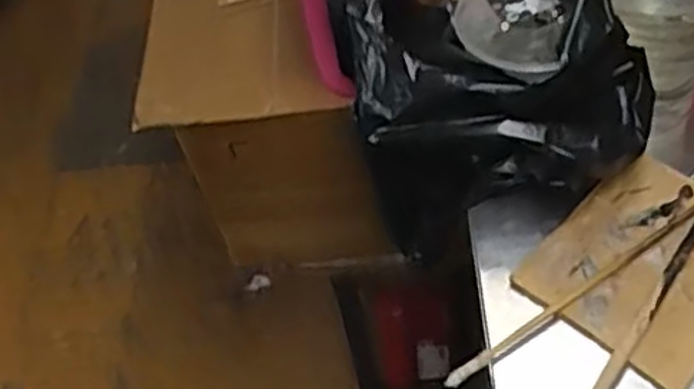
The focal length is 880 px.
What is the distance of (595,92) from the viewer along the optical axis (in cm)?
67.7

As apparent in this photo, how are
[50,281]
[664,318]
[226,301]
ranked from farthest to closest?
1. [50,281]
2. [226,301]
3. [664,318]

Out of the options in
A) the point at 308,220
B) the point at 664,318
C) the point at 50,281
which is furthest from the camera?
the point at 50,281

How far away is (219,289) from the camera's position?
170.1 cm

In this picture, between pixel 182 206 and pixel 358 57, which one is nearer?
pixel 358 57

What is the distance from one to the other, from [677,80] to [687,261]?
0.507ft

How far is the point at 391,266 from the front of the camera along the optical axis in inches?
47.51

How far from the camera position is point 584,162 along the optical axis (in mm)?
692

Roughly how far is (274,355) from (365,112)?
40.48 inches

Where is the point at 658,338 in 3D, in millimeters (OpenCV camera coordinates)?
(232, 107, 628)

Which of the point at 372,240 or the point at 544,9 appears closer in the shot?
the point at 544,9

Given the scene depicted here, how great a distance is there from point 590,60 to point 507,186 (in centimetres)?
13.7

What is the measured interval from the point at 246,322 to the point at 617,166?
1093 mm

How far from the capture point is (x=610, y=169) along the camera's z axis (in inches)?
27.59

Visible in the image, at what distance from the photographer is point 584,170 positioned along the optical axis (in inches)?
27.55

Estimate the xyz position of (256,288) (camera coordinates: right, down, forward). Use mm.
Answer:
(-171, 183, 1741)

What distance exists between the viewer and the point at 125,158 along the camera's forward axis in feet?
6.56

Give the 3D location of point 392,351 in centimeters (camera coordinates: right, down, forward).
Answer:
(7.4, 24.6, 137.4)

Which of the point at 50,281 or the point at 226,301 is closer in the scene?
the point at 226,301

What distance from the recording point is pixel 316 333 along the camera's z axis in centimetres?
158.7

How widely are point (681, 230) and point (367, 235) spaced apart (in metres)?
0.53

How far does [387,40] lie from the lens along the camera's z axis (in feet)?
2.24

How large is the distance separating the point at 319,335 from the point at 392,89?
97.1 cm
